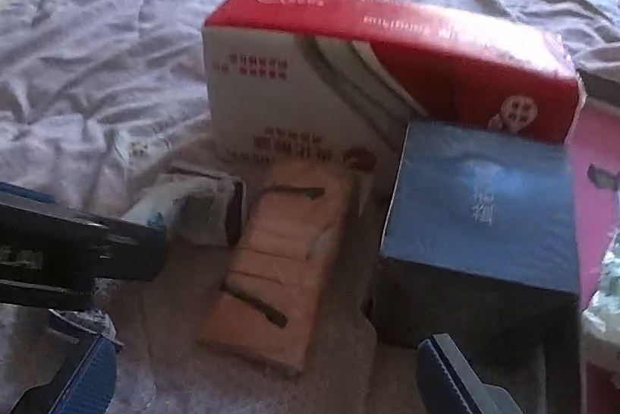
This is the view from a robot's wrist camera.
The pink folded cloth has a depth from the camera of 0.194 m.
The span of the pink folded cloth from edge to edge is 0.042 m.
